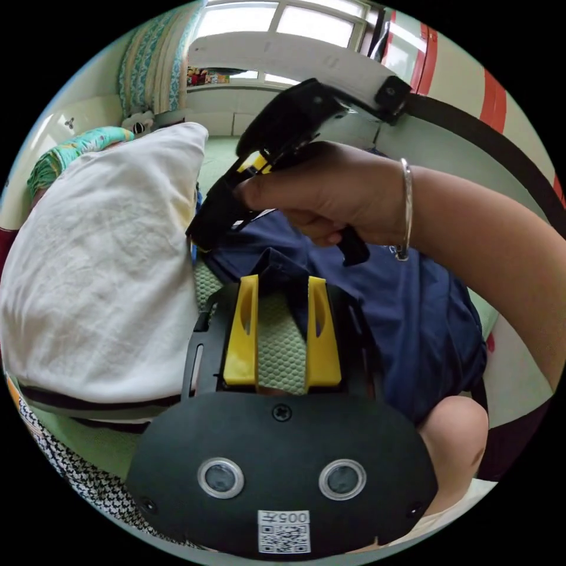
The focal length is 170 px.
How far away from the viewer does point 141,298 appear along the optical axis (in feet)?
0.33

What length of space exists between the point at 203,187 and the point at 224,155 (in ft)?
1.24

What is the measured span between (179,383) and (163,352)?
26 millimetres

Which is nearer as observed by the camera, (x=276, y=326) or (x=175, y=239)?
(x=175, y=239)

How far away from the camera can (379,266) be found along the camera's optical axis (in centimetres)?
29.8

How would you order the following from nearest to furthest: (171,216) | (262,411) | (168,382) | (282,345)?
(262,411)
(168,382)
(171,216)
(282,345)

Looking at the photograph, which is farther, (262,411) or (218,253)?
(218,253)

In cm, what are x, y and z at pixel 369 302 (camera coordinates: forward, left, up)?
(24.9, -13.8, -2.4)

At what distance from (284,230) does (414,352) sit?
0.30m

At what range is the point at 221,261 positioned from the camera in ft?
0.78

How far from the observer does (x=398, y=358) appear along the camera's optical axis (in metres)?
0.20

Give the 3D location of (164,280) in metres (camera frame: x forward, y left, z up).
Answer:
(0.117, 0.101, 0.006)

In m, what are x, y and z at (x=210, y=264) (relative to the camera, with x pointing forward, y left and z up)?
(0.232, 0.111, 0.035)

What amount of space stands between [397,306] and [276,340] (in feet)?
0.70

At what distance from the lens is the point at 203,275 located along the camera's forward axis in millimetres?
224

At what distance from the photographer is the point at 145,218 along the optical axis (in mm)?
112

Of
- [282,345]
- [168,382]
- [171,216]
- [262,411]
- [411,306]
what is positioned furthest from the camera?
[411,306]

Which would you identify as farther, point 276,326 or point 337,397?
point 276,326

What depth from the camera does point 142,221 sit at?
0.360 ft

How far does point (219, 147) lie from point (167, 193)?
0.90 m

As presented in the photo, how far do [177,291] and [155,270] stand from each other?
0.03m

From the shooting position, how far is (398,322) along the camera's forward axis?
0.750 feet

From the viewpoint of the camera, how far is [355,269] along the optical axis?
0.28 meters
